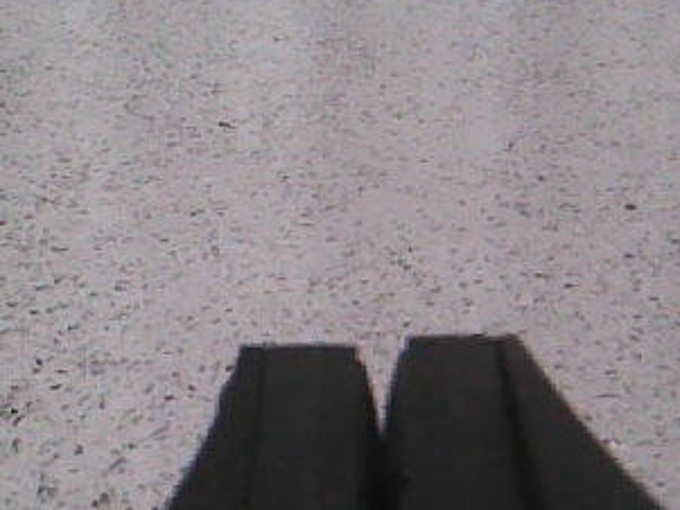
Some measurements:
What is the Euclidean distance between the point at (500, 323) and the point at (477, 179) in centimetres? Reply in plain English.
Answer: The estimated distance from the point at (477, 179) to the point at (500, 323) is 6.8 cm.
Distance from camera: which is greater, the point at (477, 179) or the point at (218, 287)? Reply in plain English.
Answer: Looking at the point at (477, 179) and the point at (218, 287), the one further back is the point at (477, 179).
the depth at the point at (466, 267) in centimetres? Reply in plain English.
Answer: Relative to the camera, the point at (466, 267) sits at a depth of 28.5 cm.
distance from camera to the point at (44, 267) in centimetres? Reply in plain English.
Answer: The point at (44, 267) lies at roughly 28.8 cm from the camera.
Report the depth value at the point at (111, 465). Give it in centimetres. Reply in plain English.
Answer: The point at (111, 465) has a depth from the camera of 23.0 cm.
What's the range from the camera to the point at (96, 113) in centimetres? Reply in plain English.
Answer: The camera sees the point at (96, 113) at a depth of 36.0 cm.
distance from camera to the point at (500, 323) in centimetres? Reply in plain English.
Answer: In this image, the depth of the point at (500, 323) is roughly 26.7 cm.
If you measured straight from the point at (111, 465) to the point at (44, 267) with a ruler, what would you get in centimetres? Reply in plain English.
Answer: Taking depth into account, the point at (111, 465) and the point at (44, 267) are 7.6 cm apart.
